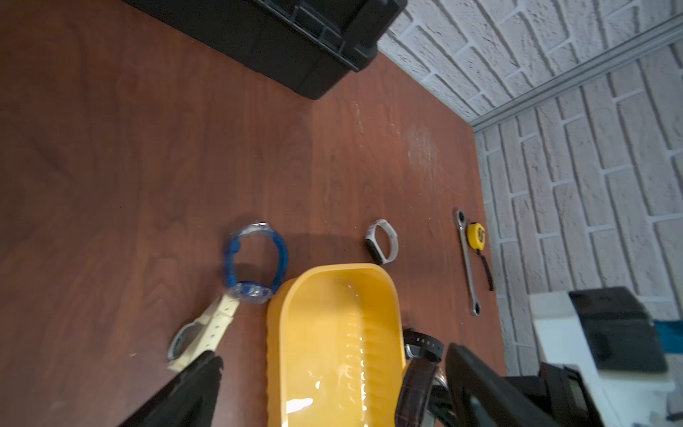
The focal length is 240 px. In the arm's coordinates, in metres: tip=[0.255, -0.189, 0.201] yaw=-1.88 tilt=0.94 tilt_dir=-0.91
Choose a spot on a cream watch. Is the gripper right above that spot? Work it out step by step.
Cream watch: pixel (211, 325)
Where the gripper would land: (232, 317)
Offset right in the image ≈ -0.016 m
Offset up in the image ≈ -0.004 m
Image right, in the arm's axes = (cos(yaw), sin(yaw)) = (cos(-1.88), sin(-1.88)) = (-0.304, -0.953)
Image up, in the arm's axes = (-sin(yaw), cos(yaw)) = (0.953, -0.304)
Move = offset right × image right + offset up × image up = -0.016 × (-0.304, -0.953) + (-0.004) × (0.953, -0.304) = (0.001, 0.016) m
Goal = tip + move = (0.255, -0.189) + (0.001, 0.016) = (0.256, -0.173) m
Distance to move = √(0.001² + 0.016²) = 0.016 m
Lined up (within 0.02 m)? 0.016 < 0.02, so yes
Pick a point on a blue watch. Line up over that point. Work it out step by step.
Blue watch: pixel (253, 291)
Where the gripper would land: (232, 317)
Offset right in the image ≈ 0.019 m
Offset up in the image ≈ 0.021 m
Image right, in the arm's axes = (cos(yaw), sin(yaw)) = (cos(-1.88), sin(-1.88)) = (-0.304, -0.953)
Image up, in the arm's axes = (-sin(yaw), cos(yaw)) = (0.953, -0.304)
Move = offset right × image right + offset up × image up = 0.019 × (-0.304, -0.953) + 0.021 × (0.953, -0.304) = (0.014, -0.024) m
Goal = tip + move = (0.255, -0.189) + (0.014, -0.024) = (0.269, -0.213) m
Distance to move = √(0.014² + (-0.024)²) = 0.028 m
Lined up before the move (within 0.02 m)? 0.028 ≥ 0.02, so no
